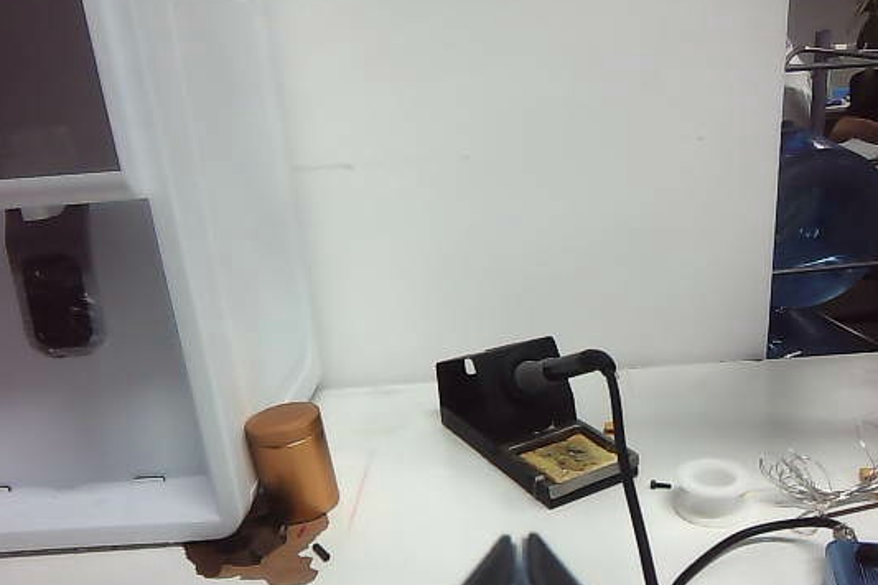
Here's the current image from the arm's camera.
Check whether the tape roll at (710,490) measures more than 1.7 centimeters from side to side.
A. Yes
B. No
A. Yes

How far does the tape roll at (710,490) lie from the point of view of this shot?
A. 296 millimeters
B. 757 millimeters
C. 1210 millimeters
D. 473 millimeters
D. 473 millimeters

